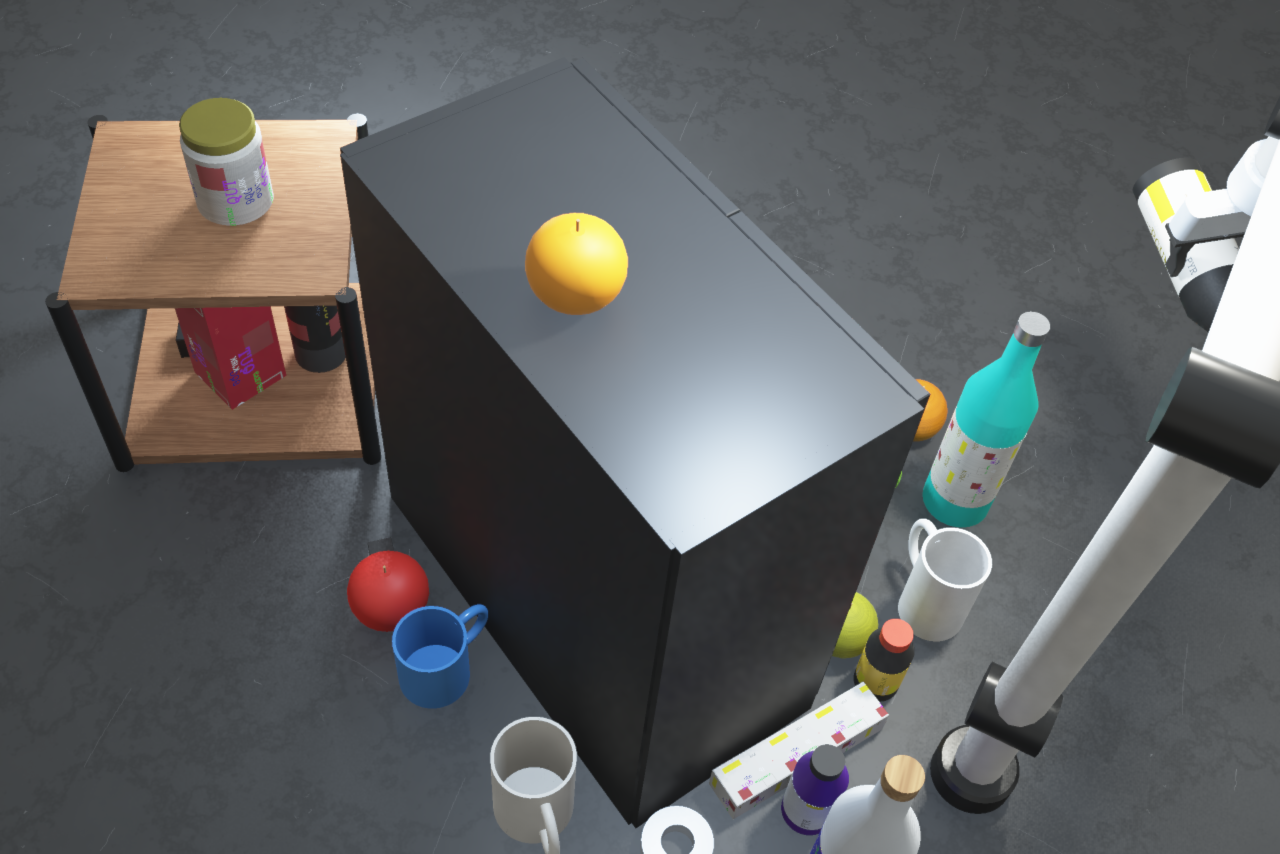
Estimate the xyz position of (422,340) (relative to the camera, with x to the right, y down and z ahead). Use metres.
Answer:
(-0.181, -0.072, 1.141)

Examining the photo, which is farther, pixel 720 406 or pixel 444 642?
pixel 444 642

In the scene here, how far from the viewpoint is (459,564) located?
54.30 inches

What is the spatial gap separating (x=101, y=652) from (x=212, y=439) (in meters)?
0.264

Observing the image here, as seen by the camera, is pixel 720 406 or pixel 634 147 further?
pixel 634 147

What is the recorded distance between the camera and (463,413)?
113.8 cm

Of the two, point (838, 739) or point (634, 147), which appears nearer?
point (634, 147)

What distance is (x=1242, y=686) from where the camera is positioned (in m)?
1.423

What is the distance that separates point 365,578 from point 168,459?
1.008 ft

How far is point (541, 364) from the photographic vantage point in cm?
98.3

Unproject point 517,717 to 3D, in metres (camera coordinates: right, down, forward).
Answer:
(-0.121, 0.287, 1.352)

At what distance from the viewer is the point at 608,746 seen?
1.229m

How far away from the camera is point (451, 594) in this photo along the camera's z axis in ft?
4.690

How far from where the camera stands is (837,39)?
6.646ft

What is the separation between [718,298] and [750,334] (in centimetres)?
4.1

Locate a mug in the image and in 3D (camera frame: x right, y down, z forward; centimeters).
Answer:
[533,771], at (-10.2, 33.1, 131.5)

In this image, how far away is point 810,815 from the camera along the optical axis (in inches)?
49.60

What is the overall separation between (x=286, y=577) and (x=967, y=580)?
71.0cm

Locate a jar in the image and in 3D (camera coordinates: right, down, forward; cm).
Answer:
[225, 161], at (-38.9, -24.9, 128.4)
